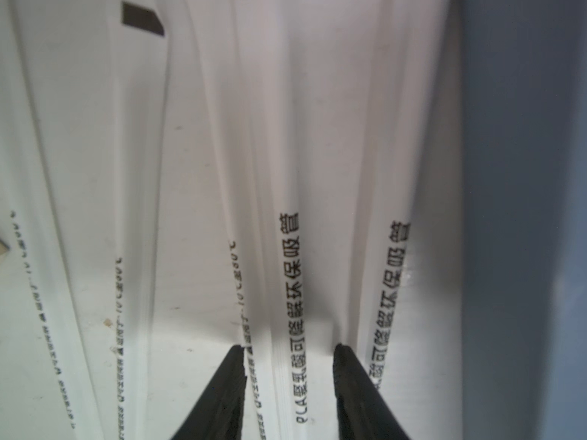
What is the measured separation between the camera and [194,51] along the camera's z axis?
2.61 inches

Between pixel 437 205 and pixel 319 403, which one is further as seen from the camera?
pixel 319 403

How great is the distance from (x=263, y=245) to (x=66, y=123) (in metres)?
0.07

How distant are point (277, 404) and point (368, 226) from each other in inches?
3.44

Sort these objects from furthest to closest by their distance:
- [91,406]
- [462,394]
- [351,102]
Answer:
1. [91,406]
2. [462,394]
3. [351,102]

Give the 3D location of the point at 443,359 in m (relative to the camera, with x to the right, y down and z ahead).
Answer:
(0.057, 0.049, 0.096)

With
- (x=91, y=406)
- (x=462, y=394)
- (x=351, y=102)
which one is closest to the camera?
(x=351, y=102)

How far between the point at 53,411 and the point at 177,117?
165 mm

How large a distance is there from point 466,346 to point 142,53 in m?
0.14

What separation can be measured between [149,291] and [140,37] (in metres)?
0.08

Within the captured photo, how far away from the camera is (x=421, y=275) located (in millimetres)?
84

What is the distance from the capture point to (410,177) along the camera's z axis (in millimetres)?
72

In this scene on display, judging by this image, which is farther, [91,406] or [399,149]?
[91,406]

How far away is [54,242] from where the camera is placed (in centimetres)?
9.4

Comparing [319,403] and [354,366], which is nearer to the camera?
[354,366]

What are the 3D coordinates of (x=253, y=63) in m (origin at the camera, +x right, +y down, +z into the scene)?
(-0.010, -0.039, 0.066)

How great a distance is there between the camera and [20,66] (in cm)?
7.2

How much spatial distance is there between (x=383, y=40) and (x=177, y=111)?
5.8 centimetres

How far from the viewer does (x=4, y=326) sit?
11.5cm

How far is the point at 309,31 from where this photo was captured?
0.203 ft

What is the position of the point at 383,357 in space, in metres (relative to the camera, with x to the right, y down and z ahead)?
(0.035, 0.049, 0.098)

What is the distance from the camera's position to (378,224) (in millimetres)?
78

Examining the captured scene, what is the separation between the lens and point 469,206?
2.85 inches
